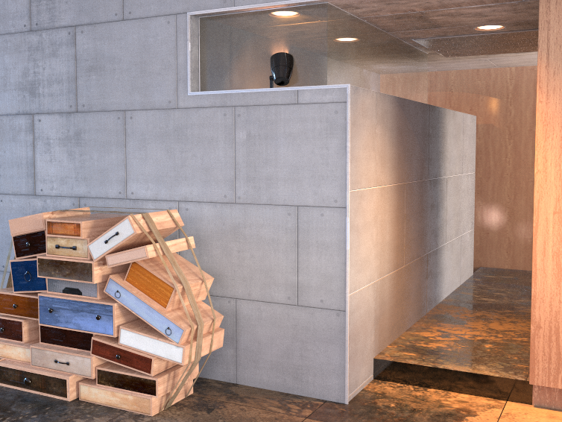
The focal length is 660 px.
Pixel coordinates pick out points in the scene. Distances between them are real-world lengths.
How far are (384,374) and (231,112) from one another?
2.24 metres

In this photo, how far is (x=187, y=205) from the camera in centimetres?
496

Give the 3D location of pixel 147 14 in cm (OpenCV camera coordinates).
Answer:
(-101, -149, 499)

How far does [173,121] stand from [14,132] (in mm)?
1697

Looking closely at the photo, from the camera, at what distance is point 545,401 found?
4.42 metres

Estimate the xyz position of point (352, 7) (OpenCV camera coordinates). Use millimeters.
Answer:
(498, -1429, 4597)

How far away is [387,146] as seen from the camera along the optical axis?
5.06 m

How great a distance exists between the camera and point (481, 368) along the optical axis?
15.5ft

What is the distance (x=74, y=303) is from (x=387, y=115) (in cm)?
267

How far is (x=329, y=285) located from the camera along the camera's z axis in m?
4.48

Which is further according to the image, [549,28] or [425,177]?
[425,177]

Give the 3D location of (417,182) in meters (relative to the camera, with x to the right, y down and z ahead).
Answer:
(1.22, -0.26, 5.87)

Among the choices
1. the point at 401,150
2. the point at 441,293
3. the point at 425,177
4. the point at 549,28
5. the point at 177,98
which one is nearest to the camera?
the point at 549,28

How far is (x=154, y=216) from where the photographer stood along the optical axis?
444 cm

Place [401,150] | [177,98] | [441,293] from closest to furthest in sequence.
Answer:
[177,98]
[401,150]
[441,293]

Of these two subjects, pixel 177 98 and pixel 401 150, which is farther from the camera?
pixel 401 150

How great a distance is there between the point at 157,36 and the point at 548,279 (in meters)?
3.27

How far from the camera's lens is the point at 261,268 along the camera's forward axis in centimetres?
471

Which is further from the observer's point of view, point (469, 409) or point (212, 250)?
point (212, 250)

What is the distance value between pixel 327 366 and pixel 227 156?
1.63 m

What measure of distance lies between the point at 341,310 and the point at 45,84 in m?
3.13

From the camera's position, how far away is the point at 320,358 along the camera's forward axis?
4.56 metres

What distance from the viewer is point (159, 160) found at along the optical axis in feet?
16.6
